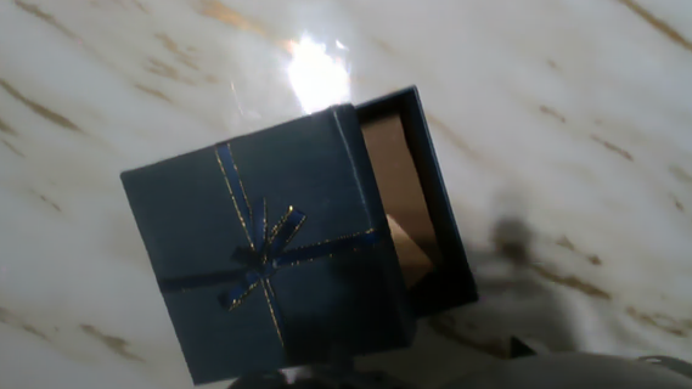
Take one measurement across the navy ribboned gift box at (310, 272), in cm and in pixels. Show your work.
Physical size: about 14.6 cm
Edge pixels: (267, 128), (336, 359)
Apparent size = sqrt((336 - 267)^2 + (359 - 128)^2) = 241 px
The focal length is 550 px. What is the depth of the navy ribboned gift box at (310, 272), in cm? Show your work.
Depth = focal length * physical size / apparent size = 550 * 14.6 / 241 = 33.3 cm
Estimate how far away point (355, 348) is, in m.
0.34
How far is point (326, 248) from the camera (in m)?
0.33
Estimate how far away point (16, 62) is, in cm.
40.0
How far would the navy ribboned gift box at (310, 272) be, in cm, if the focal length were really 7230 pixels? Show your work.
Depth = focal length * physical size / apparent size = 7230 * 14.6 / 241 = 438.0 cm
